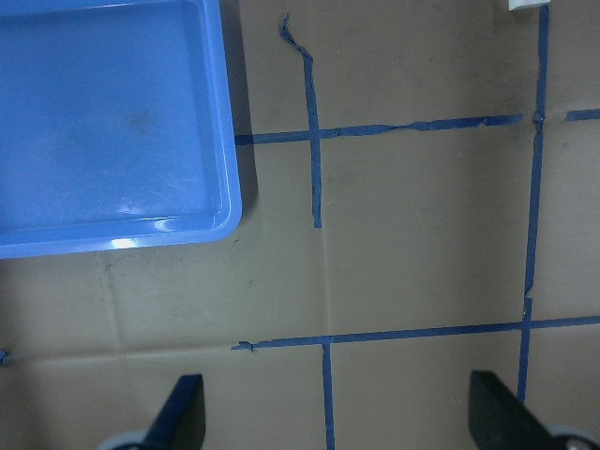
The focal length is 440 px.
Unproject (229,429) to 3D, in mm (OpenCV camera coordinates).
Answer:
(-92, 258, 549)

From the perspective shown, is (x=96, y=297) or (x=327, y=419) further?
(x=327, y=419)

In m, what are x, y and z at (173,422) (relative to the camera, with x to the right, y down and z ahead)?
(-0.034, 0.052, 0.115)

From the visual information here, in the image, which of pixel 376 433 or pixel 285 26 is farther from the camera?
pixel 376 433

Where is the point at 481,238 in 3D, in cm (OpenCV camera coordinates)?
(20.1, 1.5, 48.9)

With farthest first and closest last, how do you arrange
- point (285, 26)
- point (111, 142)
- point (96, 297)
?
point (96, 297) > point (111, 142) > point (285, 26)

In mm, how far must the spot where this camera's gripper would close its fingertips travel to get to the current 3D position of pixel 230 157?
313

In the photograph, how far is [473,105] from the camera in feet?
1.487

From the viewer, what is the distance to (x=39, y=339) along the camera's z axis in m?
0.518

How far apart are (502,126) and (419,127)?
8.8cm

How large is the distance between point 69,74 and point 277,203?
250 millimetres

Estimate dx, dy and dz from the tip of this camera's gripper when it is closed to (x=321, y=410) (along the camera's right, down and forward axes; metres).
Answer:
(0.012, 0.173, 0.382)

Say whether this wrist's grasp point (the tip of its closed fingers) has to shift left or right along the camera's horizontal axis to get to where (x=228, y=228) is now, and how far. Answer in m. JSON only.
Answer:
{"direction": "left", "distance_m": 0.088}

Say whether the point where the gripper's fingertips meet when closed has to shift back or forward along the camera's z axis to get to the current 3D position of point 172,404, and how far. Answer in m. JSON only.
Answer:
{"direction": "back", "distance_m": 0.037}

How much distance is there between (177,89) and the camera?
44.8 centimetres

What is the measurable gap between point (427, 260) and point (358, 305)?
0.095 metres

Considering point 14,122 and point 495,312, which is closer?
point 14,122

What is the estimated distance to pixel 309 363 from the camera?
0.526 m

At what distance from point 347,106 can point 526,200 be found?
0.730ft

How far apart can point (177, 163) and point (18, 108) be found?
0.564ft

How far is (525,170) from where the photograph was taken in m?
0.470

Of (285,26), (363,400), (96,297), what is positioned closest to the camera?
(285,26)

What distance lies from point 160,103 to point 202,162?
0.072 meters

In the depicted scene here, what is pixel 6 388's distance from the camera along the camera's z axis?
533 mm

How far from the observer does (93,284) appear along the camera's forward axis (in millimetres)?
501

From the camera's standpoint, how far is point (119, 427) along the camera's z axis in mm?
548

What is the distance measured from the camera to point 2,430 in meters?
0.548
